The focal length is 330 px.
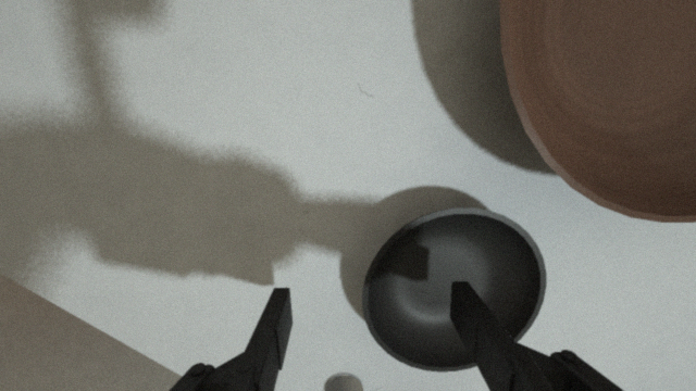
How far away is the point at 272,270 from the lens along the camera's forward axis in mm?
184

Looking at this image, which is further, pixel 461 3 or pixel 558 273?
pixel 558 273

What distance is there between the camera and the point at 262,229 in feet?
0.579

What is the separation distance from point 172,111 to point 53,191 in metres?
0.076

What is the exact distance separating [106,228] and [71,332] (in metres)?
1.437

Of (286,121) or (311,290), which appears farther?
(311,290)

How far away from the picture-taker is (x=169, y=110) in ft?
0.516

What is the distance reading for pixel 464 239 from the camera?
0.180 metres

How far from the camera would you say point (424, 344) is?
18.7 centimetres

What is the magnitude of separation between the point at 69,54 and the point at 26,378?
1720mm

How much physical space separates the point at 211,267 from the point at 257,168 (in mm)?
63

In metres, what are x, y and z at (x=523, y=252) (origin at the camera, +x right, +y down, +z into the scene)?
(0.091, 0.030, 0.169)

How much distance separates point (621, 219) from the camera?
0.186 m

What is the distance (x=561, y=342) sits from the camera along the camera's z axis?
208 mm

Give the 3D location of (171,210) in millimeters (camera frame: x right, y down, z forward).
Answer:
(-93, 8, 171)

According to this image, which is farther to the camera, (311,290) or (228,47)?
(311,290)

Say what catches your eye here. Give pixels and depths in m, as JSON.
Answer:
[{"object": "coin", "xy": [344, 382], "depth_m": 0.205}, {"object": "bowl", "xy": [427, 274], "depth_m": 0.185}]

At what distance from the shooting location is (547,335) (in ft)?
0.674
